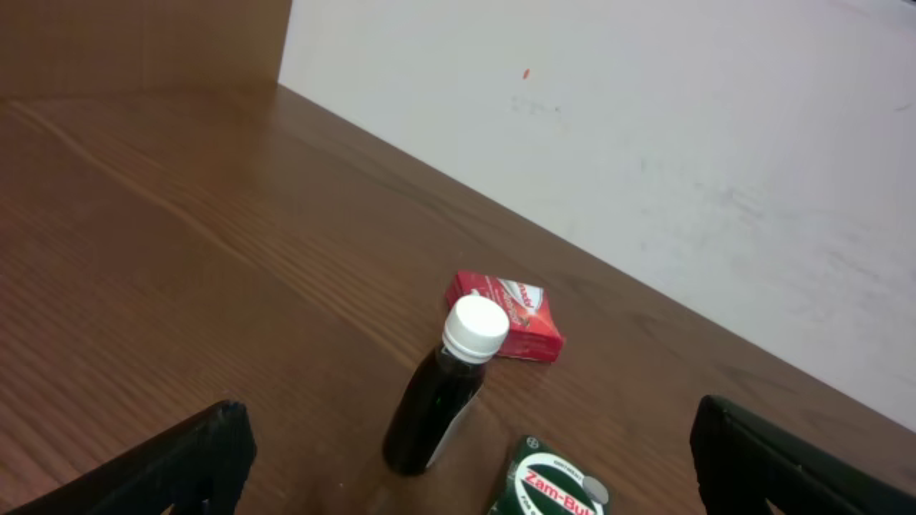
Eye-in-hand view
- Could you tell me the width of the white cap at <475, 331>?
- 0.03 m
